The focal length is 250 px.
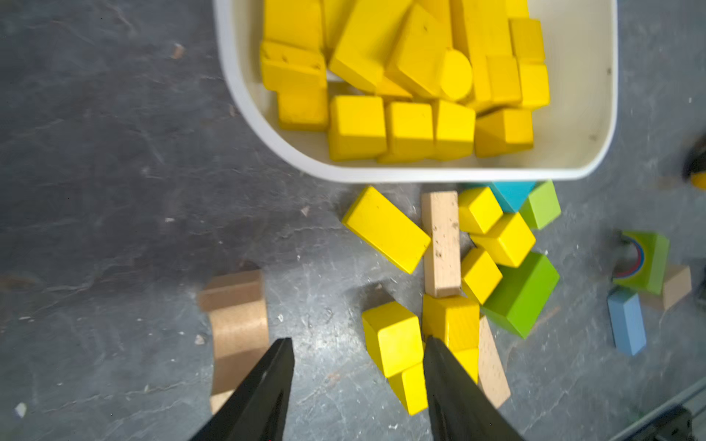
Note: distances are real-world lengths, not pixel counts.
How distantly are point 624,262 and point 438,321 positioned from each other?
0.28 metres

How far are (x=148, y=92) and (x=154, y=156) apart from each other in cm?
3.3

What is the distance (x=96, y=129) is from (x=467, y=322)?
248mm

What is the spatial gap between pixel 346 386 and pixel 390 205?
0.12 m

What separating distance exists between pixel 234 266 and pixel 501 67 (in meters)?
0.22

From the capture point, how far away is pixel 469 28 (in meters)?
0.17

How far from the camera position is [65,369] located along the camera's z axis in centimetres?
12.5

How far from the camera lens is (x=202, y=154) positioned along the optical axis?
0.14 metres

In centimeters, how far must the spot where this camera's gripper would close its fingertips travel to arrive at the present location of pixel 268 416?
3.4

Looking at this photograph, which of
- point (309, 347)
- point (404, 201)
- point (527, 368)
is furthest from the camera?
point (527, 368)

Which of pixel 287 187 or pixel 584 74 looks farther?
pixel 584 74

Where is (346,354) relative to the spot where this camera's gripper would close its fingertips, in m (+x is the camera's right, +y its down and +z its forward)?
(-0.006, 0.043, 0.080)

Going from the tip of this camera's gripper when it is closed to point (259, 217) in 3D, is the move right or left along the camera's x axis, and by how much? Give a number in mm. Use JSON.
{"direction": "left", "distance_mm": 61}

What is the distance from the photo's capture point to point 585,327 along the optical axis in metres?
0.27

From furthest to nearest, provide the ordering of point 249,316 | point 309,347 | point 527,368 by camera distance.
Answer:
point 527,368
point 309,347
point 249,316

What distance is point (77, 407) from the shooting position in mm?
127

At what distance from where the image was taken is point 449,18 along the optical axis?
16.7 cm

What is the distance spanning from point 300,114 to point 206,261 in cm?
9.9

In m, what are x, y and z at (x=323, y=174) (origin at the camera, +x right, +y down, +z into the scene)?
(-0.013, -0.016, 0.103)

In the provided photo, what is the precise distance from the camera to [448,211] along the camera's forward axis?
186 mm

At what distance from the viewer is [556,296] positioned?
24.9cm

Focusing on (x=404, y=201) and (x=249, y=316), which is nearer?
(x=249, y=316)

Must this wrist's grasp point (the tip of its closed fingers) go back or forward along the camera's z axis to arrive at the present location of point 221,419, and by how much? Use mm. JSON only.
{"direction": "back", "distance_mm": 37}

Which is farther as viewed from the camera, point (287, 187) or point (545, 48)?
point (545, 48)

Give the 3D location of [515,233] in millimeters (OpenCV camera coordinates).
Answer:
(123, 14, 189)

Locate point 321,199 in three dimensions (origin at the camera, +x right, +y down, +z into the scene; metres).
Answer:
(-0.023, -0.009, 0.168)

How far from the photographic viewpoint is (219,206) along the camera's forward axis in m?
0.15
